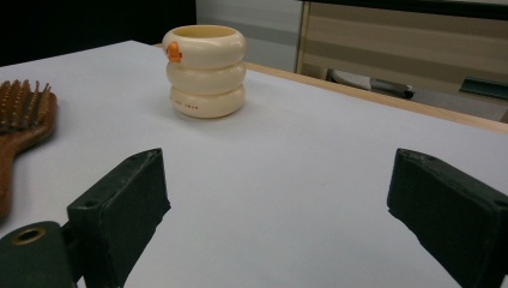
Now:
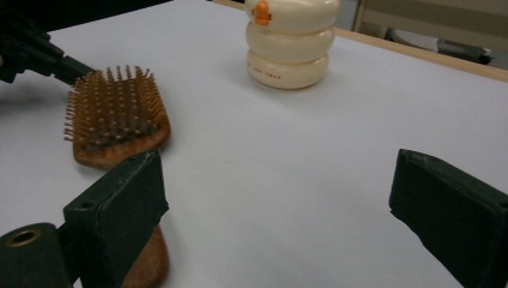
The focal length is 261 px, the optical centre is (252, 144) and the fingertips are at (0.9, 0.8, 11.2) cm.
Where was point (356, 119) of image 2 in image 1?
[266, 141]
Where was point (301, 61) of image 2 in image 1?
[216, 93]
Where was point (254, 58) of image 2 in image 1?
[175, 92]
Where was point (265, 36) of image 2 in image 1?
[183, 72]
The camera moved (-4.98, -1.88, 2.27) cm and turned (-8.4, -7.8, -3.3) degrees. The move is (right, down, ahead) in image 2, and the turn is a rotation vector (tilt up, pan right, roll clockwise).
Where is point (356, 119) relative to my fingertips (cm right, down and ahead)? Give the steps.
In image 1: (266, 141)
Lens distortion: small
Corrected for the turn = (266, 141) rotated by (8.4, 7.8, 3.3) degrees = (304, 104)
Disparity in x = 304 - 356 = -52 px
Pixels from centre = 304 - 252 = 52 px
Depth = (focal length * move right - pixels from centre * move ahead) / disparity = (261 * (-4.98) - 52 * 2.27) / (-52) = (-1299.78 - 118.04) / (-52) = -1417.82 / (-52) = 27.3 cm
Right of the camera = (x - centre x) * depth / focal length = (356 - 252) * 27.3 / 261 = 10.9 cm
Down from the camera = (y - centre y) * depth / focal length = (119 - 144) * 27.3 / 261 = -2.6 cm
From the fingertips = (right, down, depth) - fingertips = (10.9, -2.6, 27.3) - (0.9, 0.8, 11.2) = (10.0, -3.4, 16.1) cm
If I closed now, would that point be between the fingertips? no
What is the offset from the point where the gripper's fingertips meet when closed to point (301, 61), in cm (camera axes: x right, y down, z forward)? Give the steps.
In image 1: (216, 93)
Lens distortion: small
Corrected for the turn = (216, 93) rotated by (8.4, 7.8, 3.3) degrees = (255, 51)
Disparity in x = 255 - 301 = -46 px
Pixels from centre = 255 - 252 = 3 px
Depth = (focal length * move right - pixels from centre * move ahead) / disparity = (261 * (-4.98) - 3 * 2.27) / (-46) = (-1299.78 - 6.81) / (-46) = -1306.59 / (-46) = 28.4 cm
Right of the camera = (x - centre x) * depth / focal length = (301 - 252) * 28.4 / 261 = 5.3 cm
Down from the camera = (y - centre y) * depth / focal length = (61 - 144) * 28.4 / 261 = -9.0 cm
From the fingertips = (right, down, depth) - fingertips = (5.3, -9.0, 28.4) - (0.9, 0.8, 11.2) = (4.4, -9.8, 17.2) cm
If I closed now, would that point be between the fingertips? no
